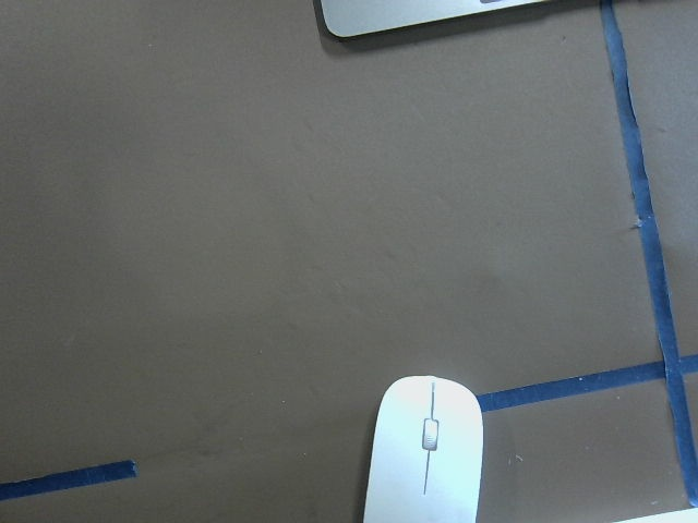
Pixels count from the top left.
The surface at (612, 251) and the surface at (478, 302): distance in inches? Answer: 3.1 inches
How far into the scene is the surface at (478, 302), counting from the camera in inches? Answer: 11.1 inches
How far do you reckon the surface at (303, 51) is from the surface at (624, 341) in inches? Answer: 9.5 inches
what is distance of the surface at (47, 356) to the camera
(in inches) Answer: 11.2 inches
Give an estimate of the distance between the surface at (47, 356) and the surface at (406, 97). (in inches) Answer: 9.8 inches
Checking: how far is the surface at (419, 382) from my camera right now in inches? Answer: 10.6 inches
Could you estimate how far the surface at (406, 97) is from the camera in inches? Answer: 11.1 inches
